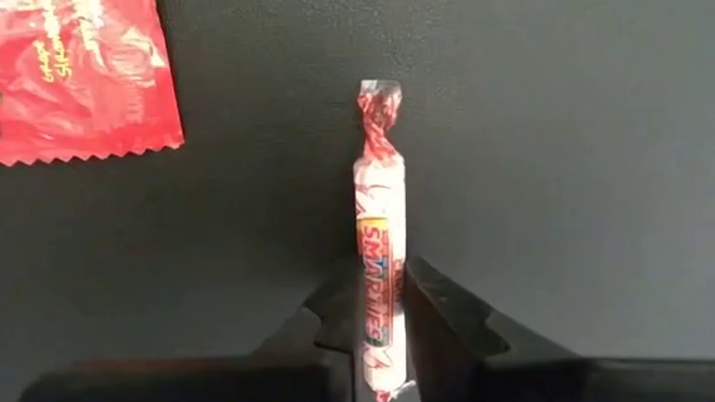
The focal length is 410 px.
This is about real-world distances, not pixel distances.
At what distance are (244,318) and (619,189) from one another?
106 mm

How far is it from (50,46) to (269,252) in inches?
2.52

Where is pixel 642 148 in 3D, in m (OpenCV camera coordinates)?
(0.075, -0.014, 0.107)

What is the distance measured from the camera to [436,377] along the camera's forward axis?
0.251 ft

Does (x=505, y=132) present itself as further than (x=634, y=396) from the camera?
Yes

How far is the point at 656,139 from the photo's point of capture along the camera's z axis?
0.107 meters

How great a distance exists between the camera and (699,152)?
10.9 cm

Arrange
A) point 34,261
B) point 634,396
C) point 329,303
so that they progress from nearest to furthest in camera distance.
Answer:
point 634,396 < point 329,303 < point 34,261

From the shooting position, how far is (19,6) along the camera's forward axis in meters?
0.078

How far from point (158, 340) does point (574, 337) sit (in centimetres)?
11.5

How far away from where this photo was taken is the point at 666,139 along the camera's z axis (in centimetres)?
10.7

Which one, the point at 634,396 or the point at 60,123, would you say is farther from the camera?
the point at 60,123

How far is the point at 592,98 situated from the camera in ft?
0.335

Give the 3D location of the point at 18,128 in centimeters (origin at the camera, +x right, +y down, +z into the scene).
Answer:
(-7.3, -1.6, 8.5)

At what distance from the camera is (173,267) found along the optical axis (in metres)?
0.102

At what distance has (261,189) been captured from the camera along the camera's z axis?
0.324ft

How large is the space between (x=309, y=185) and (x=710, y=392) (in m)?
0.080

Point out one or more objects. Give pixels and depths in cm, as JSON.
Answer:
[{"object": "pale candy roll", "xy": [378, 272], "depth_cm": 9.7}]
